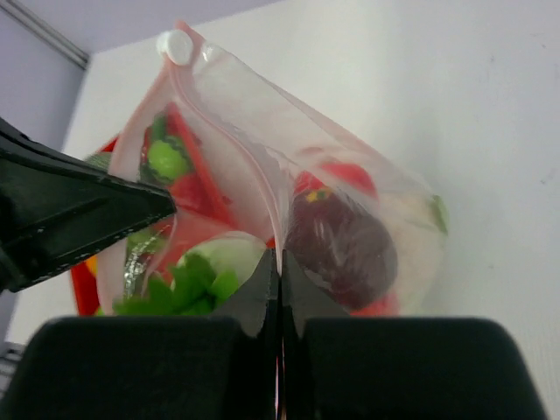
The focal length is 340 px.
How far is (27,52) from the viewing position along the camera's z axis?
0.772 metres

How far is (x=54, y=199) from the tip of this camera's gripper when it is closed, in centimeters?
11.5

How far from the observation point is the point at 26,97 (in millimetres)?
768

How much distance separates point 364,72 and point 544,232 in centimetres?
34.1

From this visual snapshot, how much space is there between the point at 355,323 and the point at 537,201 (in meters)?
0.476

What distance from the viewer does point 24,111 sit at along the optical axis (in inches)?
30.06

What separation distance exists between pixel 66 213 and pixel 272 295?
131 mm

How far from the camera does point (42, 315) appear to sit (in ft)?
2.168

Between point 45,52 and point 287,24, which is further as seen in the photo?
point 45,52

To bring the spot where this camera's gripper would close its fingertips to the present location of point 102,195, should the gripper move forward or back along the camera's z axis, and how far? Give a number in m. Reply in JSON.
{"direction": "forward", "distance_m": 0.026}

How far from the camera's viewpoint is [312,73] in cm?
58.6

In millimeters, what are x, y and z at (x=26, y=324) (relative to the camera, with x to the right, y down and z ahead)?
(-509, 219, 670)

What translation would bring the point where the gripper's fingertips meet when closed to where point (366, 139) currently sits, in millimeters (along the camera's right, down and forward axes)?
(125, -130, 363)

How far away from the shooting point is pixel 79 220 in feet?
0.570

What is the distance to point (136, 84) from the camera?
76.4 cm

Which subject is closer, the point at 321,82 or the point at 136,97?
the point at 321,82

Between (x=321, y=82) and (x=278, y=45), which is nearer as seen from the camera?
(x=321, y=82)

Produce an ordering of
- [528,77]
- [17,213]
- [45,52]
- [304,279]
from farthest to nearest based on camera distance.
[45,52] → [528,77] → [17,213] → [304,279]

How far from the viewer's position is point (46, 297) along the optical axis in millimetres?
670

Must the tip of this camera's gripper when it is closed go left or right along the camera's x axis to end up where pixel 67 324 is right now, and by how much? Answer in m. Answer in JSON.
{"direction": "left", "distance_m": 0.020}

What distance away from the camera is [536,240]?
0.395 meters

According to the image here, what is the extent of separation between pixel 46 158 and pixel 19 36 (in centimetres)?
84.0

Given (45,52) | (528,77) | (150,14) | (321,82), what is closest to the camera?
(528,77)

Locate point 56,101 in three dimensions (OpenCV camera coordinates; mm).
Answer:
(-557, -274, 831)

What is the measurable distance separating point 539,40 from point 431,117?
0.170m

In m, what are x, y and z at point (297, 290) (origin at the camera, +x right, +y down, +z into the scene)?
(0.004, 0.022, 0.098)

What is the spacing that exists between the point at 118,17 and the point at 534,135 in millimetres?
838
